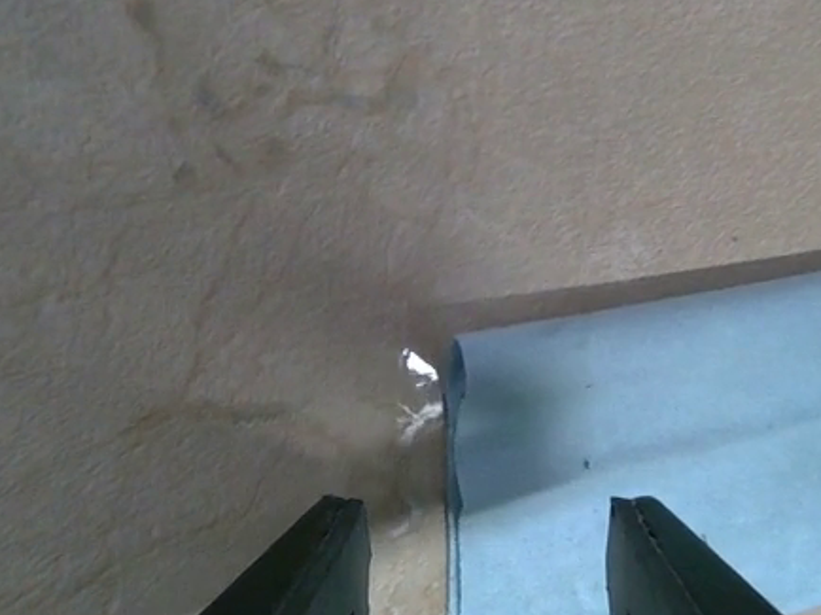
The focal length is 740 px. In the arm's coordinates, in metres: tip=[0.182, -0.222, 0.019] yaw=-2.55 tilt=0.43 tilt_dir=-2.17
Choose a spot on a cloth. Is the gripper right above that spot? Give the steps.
Cloth: pixel (780, 424)
Where the gripper would land: (464, 499)
Error right in the picture ≈ 0.055 m
Error up in the picture ≈ 0.000 m
Picture right, in the arm's axes = (cos(yaw), sin(yaw)) = (cos(-2.55), sin(-2.55)) = (-0.830, -0.558)
Picture up, in the arm's axes = (-sin(yaw), cos(yaw)) = (0.558, -0.830)
Move = error right × picture right + error up × picture up = 0.055 × (-0.830, -0.558) + 0.000 × (0.558, -0.830) = (-0.046, -0.031) m
Target = tip + move = (0.182, -0.222) + (-0.046, -0.031) = (0.136, -0.253) m
Distance to move = √((-0.046)² + (-0.031)²) = 0.055 m
Lined up (within 0.02 m)? 0.055 ≥ 0.02, so no
